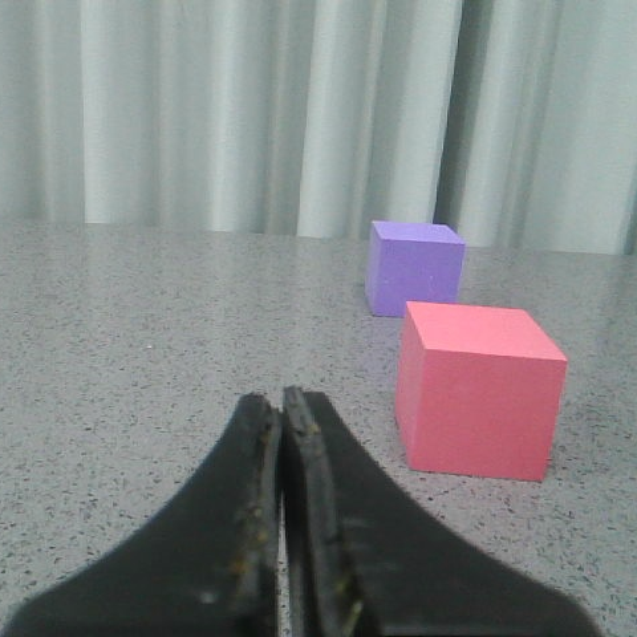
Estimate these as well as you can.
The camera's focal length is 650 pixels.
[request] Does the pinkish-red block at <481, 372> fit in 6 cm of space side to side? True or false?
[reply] False
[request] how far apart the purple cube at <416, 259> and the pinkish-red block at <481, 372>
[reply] Best guess: 20.1 cm.
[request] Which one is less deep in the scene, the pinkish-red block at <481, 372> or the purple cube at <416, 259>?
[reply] That's the pinkish-red block.
